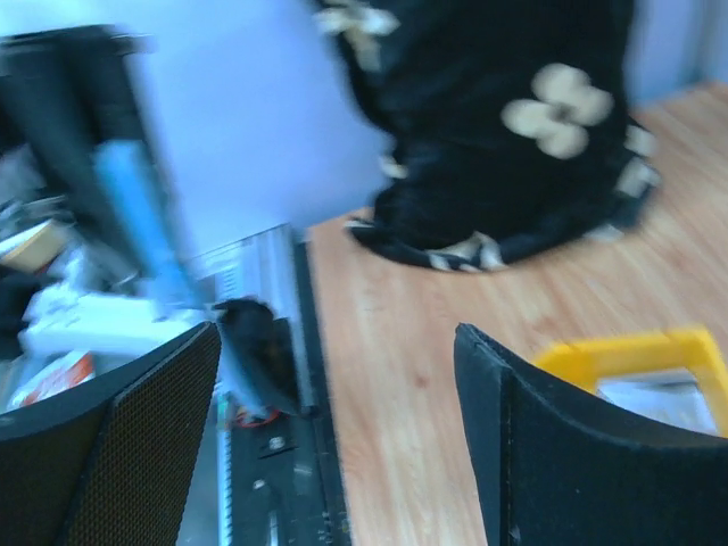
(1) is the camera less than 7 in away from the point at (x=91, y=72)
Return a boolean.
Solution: False
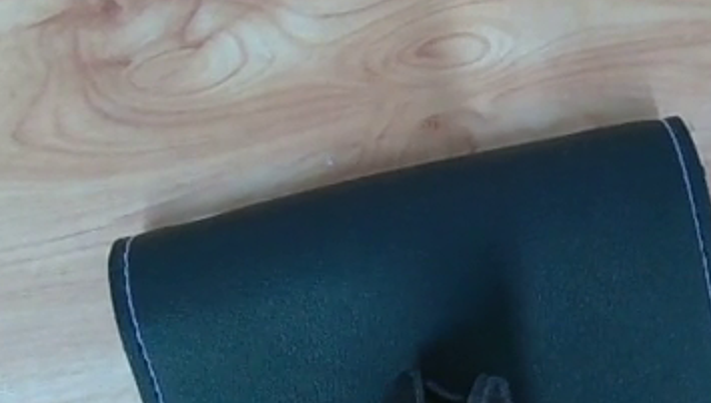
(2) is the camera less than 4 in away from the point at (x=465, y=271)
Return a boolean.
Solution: False
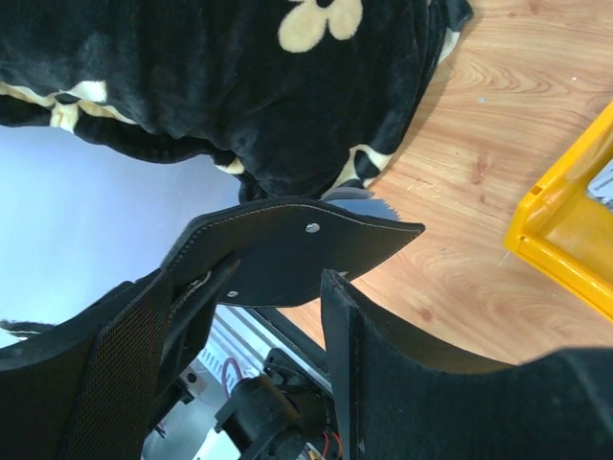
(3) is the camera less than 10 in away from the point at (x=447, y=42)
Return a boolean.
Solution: False
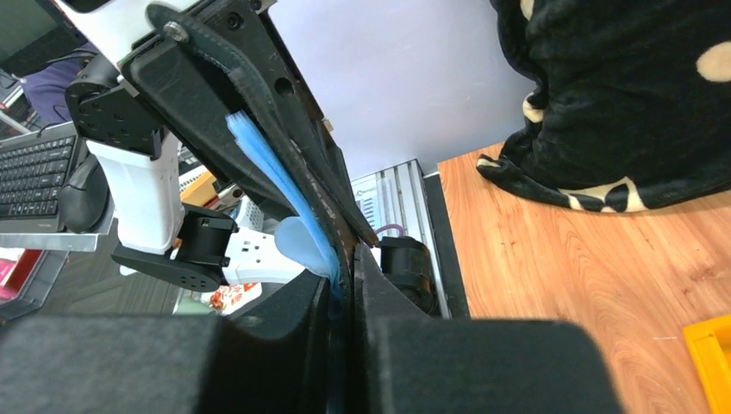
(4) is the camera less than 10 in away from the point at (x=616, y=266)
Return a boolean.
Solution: False
